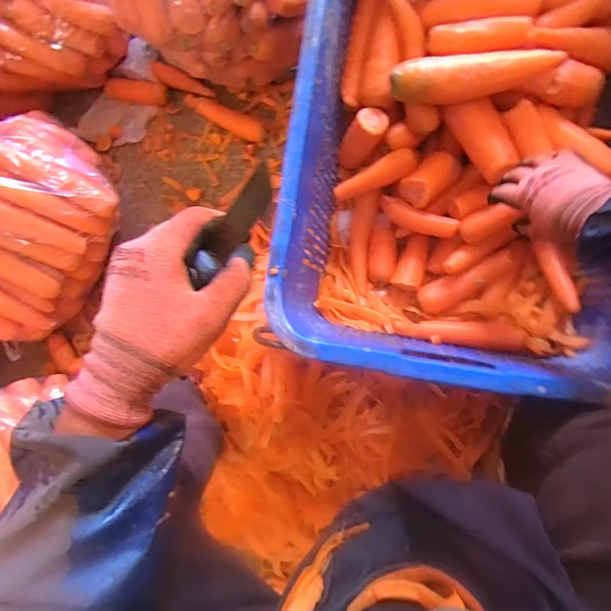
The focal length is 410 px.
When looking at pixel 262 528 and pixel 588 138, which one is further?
pixel 262 528

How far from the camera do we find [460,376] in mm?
439

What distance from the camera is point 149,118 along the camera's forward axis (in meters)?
0.806

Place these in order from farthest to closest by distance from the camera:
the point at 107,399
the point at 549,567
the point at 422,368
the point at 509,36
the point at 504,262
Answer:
the point at 504,262, the point at 509,36, the point at 422,368, the point at 549,567, the point at 107,399

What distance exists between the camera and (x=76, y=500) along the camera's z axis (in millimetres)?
236

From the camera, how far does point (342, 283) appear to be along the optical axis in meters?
0.686

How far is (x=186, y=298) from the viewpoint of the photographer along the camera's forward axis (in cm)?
24.5

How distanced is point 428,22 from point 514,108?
0.161 meters

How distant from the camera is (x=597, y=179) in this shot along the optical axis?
0.405 m

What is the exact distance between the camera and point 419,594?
371 mm

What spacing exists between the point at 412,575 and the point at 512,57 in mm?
577

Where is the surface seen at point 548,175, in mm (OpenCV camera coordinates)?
(252, -135, 431)

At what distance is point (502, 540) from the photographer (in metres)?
0.352

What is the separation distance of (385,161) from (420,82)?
10.9cm

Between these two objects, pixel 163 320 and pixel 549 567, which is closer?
pixel 163 320

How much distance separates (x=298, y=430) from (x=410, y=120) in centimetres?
47.7

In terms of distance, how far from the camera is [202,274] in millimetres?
258

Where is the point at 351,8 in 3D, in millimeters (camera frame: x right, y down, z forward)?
(66, -422, 590)

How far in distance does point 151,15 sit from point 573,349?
715 mm

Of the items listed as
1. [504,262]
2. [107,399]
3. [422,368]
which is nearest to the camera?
[107,399]

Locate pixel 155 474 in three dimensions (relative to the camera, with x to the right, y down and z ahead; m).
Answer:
(-0.099, 0.111, 0.273)

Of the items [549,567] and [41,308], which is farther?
[41,308]

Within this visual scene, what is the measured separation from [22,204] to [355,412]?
0.581 meters
